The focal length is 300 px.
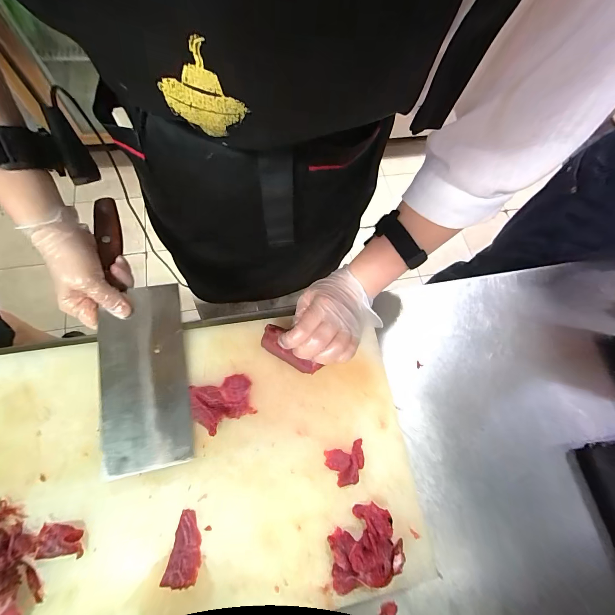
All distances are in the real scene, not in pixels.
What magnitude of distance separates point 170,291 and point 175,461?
192 millimetres

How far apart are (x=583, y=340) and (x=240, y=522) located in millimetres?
548

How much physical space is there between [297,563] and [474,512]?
0.752 ft

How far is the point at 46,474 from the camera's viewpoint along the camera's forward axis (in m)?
0.297

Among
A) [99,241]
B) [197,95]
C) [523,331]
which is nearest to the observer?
[197,95]

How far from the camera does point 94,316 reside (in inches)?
13.11

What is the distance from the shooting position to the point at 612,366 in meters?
0.448

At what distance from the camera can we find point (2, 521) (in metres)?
0.276

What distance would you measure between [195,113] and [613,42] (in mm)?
254

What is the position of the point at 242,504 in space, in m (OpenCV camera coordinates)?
(-0.067, 0.205, 0.308)

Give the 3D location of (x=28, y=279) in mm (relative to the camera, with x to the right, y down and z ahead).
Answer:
(-1051, -106, 1116)

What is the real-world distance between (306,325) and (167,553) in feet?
0.845

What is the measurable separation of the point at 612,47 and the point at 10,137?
460mm

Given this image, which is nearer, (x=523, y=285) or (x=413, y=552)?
(x=413, y=552)

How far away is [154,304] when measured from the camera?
35.5 cm

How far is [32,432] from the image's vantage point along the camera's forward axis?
309 millimetres

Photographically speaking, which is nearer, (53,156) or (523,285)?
(53,156)

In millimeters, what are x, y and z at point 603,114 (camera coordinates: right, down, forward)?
(204, -133, 205)

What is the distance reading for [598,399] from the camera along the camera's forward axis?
427 mm

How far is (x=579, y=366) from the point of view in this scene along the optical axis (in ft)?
1.444

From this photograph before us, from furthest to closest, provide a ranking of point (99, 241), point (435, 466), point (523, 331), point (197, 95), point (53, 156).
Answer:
1. point (523, 331)
2. point (435, 466)
3. point (99, 241)
4. point (53, 156)
5. point (197, 95)

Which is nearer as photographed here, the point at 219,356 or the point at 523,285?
the point at 219,356

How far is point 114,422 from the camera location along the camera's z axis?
30.9cm
